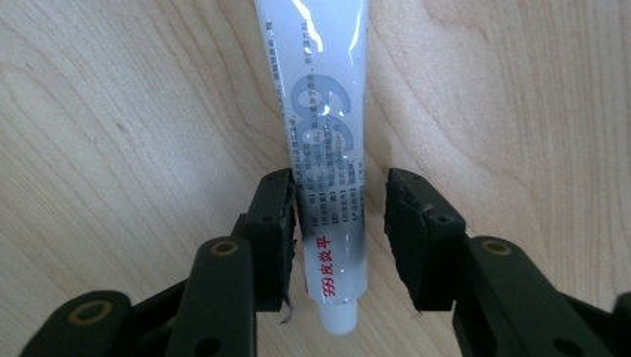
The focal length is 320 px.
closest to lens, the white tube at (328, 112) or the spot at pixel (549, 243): The white tube at (328, 112)
